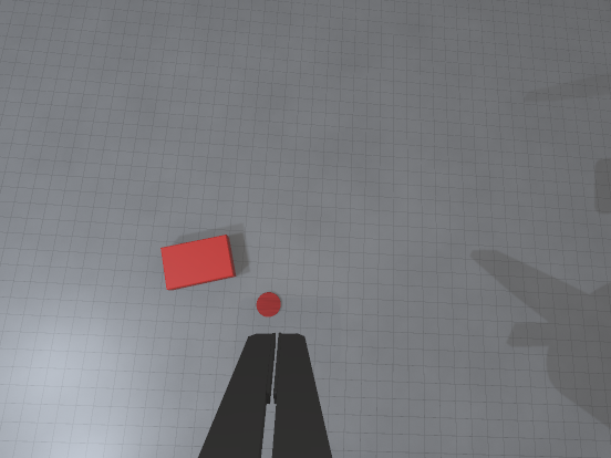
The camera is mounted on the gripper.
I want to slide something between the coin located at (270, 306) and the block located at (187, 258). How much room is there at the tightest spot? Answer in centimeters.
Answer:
About 2.6 centimetres.
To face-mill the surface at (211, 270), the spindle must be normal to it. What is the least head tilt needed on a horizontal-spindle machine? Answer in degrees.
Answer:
About 90°.
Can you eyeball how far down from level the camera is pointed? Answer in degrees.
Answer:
About 80°.
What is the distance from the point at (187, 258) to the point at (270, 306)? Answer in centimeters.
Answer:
About 7.7 centimetres.
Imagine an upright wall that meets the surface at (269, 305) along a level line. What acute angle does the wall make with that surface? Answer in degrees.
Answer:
About 90°.
